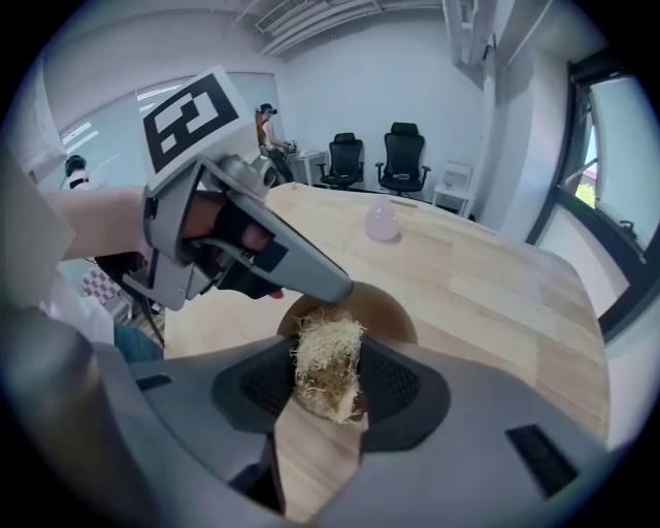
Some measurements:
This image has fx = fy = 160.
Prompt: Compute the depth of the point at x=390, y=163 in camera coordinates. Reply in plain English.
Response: The range from the camera to the point at x=390, y=163 is 183.7 centimeters.

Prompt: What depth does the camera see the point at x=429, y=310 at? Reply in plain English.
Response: Looking through the camera, the point at x=429, y=310 is about 20.3 centimeters away.

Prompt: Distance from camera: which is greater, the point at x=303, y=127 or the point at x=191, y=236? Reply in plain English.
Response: Of the pair the point at x=303, y=127 and the point at x=191, y=236, the one farther out is the point at x=303, y=127.

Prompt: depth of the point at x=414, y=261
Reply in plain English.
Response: Looking through the camera, the point at x=414, y=261 is about 28.3 centimeters away.

